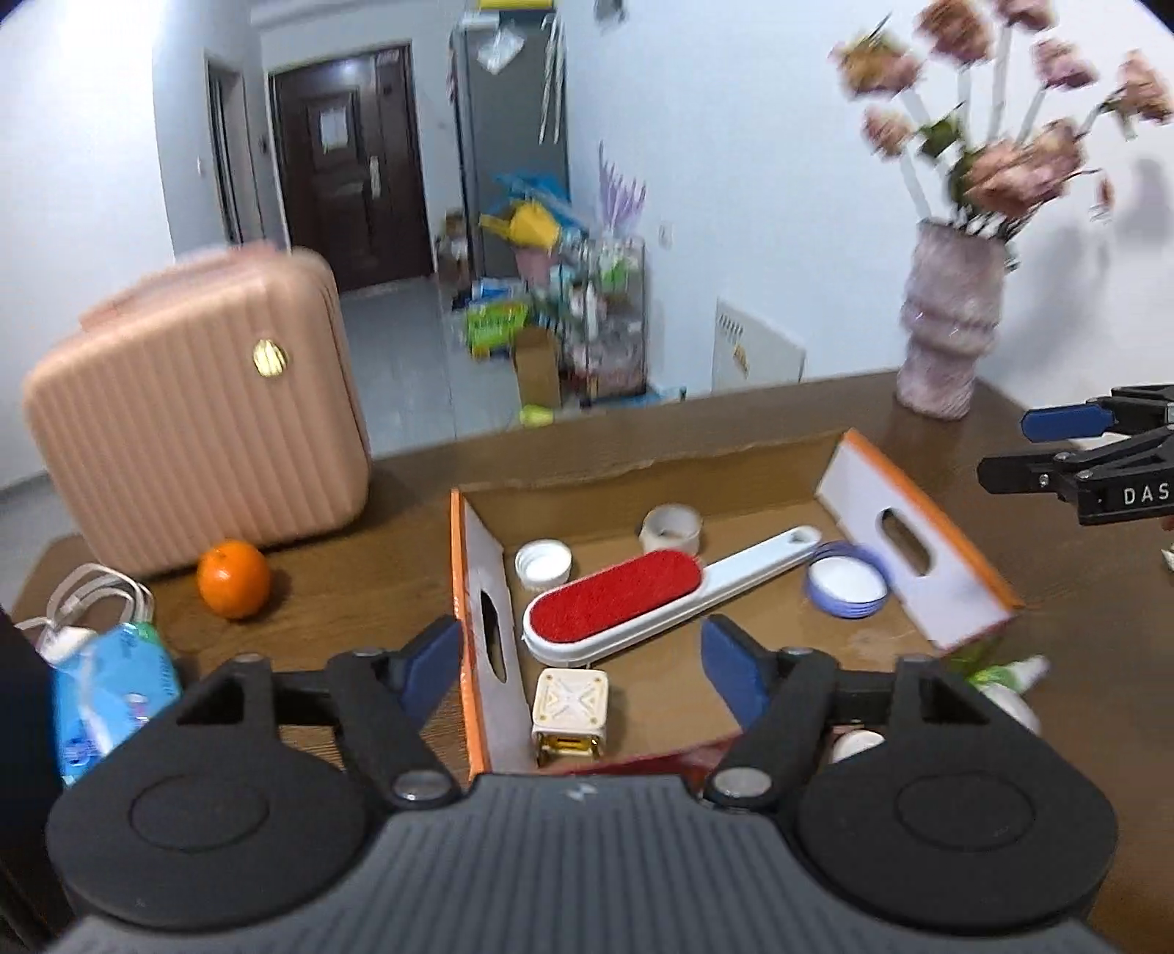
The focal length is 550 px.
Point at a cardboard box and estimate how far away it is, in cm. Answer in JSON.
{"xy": [661, 470], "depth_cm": 40.7}
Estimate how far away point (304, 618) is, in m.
0.372
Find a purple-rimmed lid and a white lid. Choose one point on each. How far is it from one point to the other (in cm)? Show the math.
Purple-rimmed lid: at (848, 580), depth ≈ 36.6 cm
White lid: at (544, 563), depth ≈ 39.6 cm
Difference across the image ≈ 22.4 cm
Depth difference = 39.6 − 36.6 = 3.0 cm
Distance = √(difference across the image² + depth difference²) = √(22.4² + 3.0²) = 22.6 cm
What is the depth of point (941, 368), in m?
0.546
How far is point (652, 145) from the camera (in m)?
1.611
